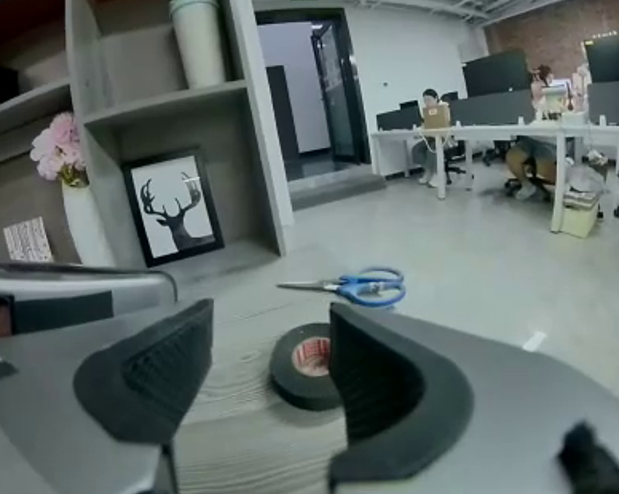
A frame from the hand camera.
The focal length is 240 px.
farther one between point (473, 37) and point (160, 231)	Point (473, 37).
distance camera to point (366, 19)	2.55 m.
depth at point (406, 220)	2.21 m.
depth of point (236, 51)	0.27 m.
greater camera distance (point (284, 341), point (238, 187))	Point (238, 187).
